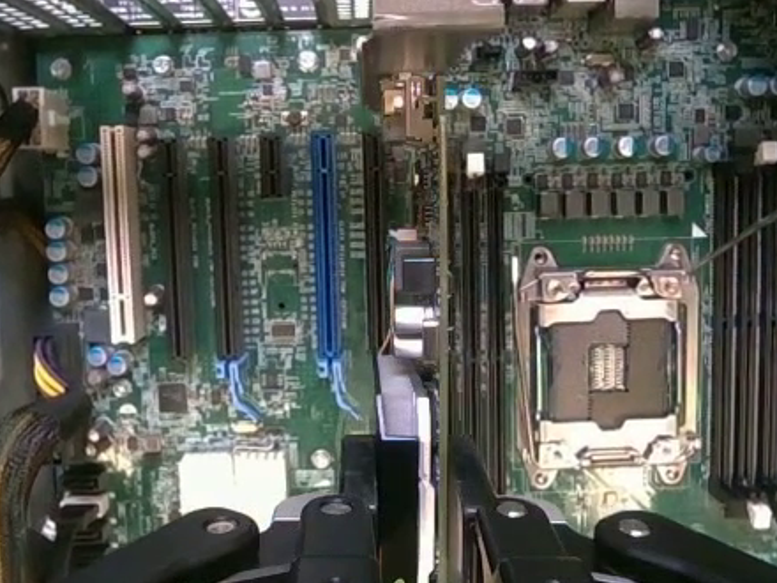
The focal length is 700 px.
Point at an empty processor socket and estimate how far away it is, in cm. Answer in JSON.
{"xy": [599, 359], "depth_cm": 28.7}
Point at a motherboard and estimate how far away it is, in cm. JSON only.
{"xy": [269, 292], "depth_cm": 28.6}
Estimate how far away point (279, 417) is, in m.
0.291
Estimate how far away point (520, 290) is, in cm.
28.5
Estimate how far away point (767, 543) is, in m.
0.296
